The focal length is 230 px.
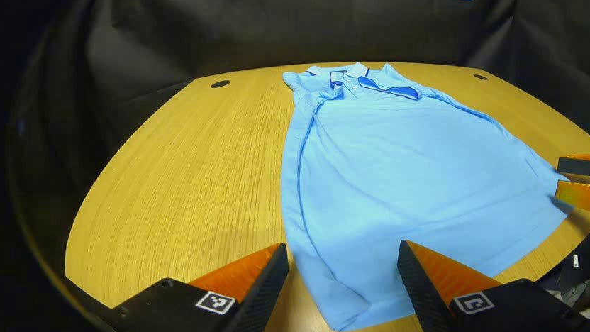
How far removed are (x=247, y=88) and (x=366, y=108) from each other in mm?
302

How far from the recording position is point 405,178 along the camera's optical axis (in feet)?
0.700

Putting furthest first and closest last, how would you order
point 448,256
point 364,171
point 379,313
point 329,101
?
1. point 329,101
2. point 364,171
3. point 448,256
4. point 379,313

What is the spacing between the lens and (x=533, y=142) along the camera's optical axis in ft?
0.722

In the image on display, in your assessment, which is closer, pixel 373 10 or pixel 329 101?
pixel 329 101

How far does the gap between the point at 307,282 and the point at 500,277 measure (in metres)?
0.157

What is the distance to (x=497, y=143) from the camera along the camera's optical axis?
0.227 metres

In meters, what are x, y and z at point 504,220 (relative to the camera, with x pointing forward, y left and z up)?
(0.141, -0.194, -0.064)

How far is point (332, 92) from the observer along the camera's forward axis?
15.84 inches

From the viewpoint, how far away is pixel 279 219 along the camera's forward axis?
206 mm

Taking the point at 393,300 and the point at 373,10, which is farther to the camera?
the point at 373,10

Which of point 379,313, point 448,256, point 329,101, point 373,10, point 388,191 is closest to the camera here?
point 379,313

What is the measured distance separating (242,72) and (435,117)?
561mm

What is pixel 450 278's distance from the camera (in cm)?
8.0

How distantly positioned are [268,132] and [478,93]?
1.632 feet

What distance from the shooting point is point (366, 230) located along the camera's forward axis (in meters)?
0.176

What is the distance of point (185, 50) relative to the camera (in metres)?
0.568

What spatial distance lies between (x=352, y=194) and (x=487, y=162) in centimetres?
18.3

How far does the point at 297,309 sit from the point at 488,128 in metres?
0.384

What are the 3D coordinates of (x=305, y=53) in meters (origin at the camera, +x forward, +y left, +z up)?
(0.608, -0.015, 0.382)

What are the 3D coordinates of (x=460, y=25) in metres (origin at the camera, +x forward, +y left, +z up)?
(0.496, -0.557, 0.585)

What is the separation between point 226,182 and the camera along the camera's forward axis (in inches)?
10.04

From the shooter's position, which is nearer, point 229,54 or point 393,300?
point 393,300
